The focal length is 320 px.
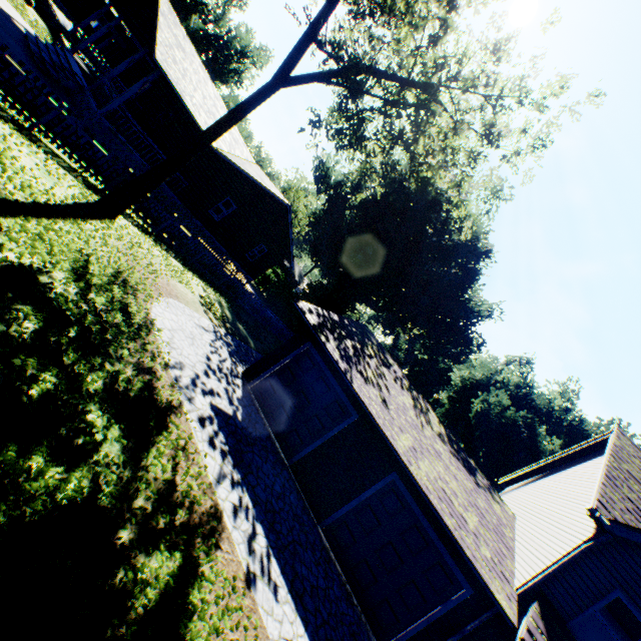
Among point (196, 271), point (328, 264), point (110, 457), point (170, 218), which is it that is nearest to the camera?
point (110, 457)

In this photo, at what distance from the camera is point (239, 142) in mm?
22078

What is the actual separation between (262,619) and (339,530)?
4971 millimetres

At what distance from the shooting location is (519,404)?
4291 centimetres

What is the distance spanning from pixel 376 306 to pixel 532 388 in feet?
78.6

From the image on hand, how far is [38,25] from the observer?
19703mm

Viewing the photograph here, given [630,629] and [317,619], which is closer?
[317,619]

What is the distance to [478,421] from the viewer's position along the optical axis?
36344 mm

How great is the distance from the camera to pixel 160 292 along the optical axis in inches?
414

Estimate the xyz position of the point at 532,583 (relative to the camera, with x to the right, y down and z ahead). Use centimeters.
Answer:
(554, 688, 838)

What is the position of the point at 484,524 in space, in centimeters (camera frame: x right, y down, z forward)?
(518, 645, 1014)

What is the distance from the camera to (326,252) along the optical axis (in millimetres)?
38375

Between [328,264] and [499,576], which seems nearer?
[499,576]

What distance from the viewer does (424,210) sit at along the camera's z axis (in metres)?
35.2

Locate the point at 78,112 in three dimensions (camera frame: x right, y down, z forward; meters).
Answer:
(-11.74, -10.09, 15.55)

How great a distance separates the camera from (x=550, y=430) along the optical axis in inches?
1750

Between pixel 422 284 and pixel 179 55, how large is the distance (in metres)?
31.8

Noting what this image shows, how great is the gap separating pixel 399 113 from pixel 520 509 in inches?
626

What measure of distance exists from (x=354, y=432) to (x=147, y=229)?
1175 centimetres

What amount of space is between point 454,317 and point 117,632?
42.4m

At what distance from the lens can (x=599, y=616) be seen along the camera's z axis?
312 inches

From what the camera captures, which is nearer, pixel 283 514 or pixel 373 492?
pixel 283 514

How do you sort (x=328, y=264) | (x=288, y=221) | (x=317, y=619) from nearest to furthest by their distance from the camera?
(x=317, y=619)
(x=288, y=221)
(x=328, y=264)
